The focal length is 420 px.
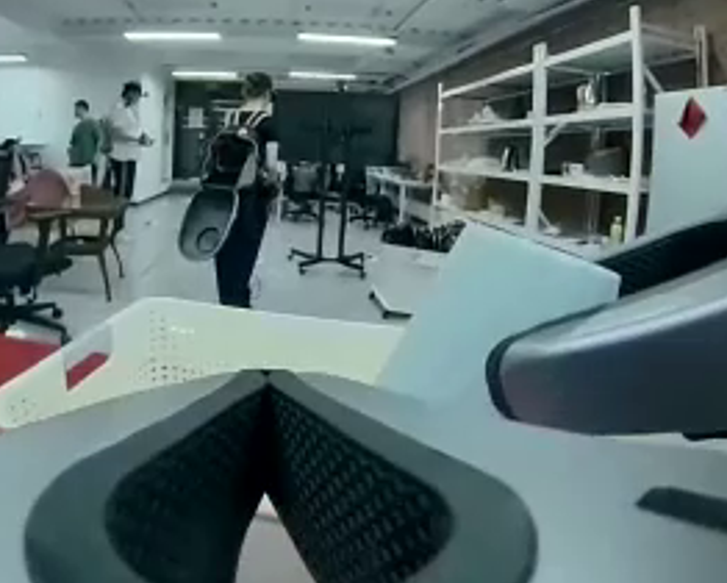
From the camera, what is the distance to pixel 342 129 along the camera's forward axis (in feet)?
11.800

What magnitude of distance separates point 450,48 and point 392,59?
2.441 ft

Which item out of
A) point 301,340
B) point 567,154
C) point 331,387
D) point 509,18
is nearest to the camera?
point 331,387

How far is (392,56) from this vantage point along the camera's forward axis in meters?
4.742

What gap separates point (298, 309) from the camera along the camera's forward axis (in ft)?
9.860

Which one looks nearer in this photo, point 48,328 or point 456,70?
point 48,328

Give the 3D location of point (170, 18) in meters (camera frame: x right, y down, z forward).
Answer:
(-2.163, -3.118, 3.785)

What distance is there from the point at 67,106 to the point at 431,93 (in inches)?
184.21

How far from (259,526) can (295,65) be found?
5156mm

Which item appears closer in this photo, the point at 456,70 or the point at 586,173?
the point at 586,173

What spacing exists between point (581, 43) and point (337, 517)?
13.262 ft

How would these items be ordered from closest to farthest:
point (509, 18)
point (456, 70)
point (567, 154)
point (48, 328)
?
1. point (48, 328)
2. point (567, 154)
3. point (509, 18)
4. point (456, 70)

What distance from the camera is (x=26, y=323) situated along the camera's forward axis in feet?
6.163

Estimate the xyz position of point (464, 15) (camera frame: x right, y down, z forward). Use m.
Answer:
(1.261, -2.920, 4.010)

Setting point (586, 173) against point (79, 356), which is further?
point (586, 173)

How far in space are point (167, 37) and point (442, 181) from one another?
3.648 m

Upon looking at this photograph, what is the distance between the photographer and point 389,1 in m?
3.769

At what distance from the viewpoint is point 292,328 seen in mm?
439

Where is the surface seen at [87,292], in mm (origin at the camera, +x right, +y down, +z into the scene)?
(-1875, 100, 2548)

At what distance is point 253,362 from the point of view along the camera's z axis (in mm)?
446

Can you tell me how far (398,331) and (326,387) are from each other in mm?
334

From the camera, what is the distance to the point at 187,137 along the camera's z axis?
14.049 feet

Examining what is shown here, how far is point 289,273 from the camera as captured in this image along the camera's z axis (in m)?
3.688
